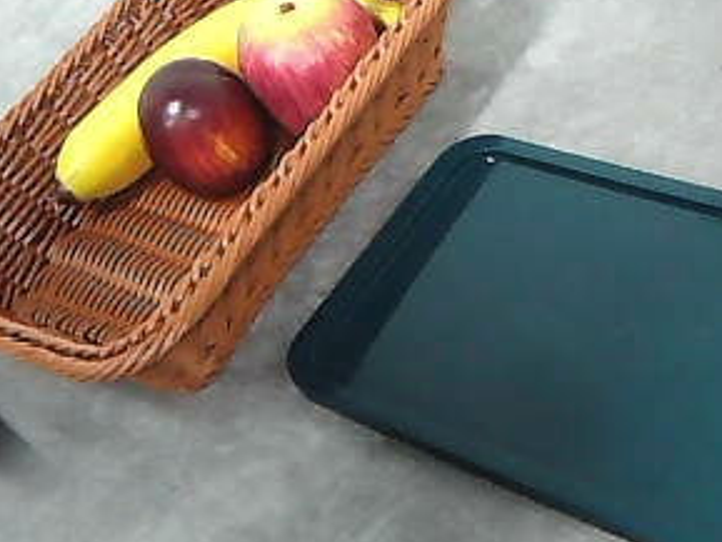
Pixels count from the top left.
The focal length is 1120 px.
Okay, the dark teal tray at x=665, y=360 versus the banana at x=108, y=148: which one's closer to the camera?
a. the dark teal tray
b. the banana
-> a
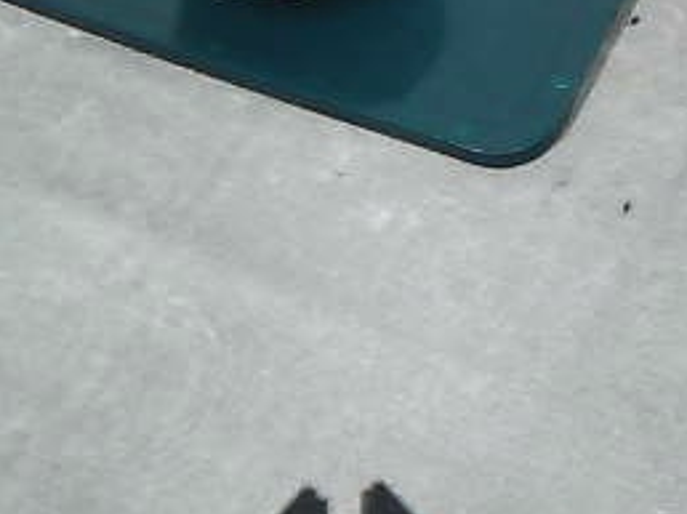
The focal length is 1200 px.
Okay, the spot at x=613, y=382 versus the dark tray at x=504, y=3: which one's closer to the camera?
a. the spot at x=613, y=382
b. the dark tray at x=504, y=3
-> a
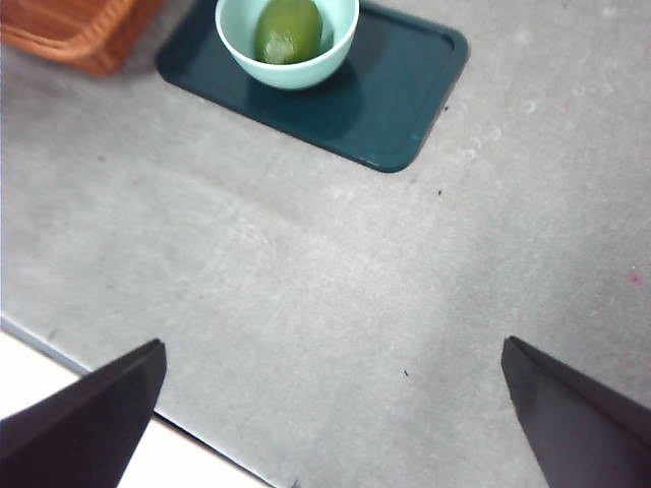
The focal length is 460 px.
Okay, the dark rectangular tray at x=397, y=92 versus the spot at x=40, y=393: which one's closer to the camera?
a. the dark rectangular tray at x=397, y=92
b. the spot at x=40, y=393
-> b
